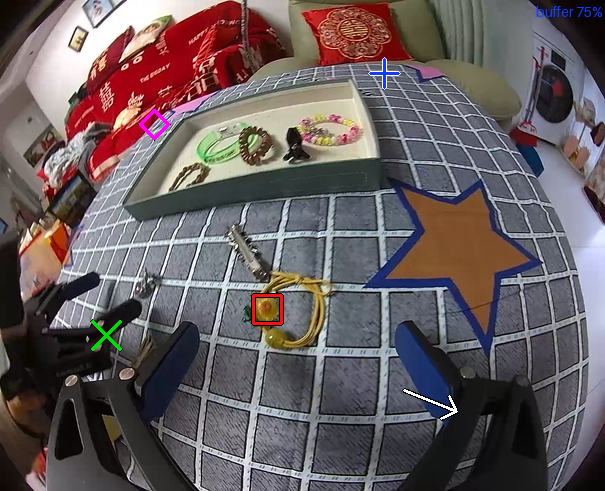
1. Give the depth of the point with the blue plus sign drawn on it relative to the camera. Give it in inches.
13.1 inches.
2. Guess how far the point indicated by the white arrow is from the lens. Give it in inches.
1.8 inches.
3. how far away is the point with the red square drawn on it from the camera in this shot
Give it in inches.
5.9 inches.
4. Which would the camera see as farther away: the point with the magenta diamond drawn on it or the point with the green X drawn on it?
The point with the magenta diamond drawn on it.
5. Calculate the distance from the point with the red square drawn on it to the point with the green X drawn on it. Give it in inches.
4.8 inches.
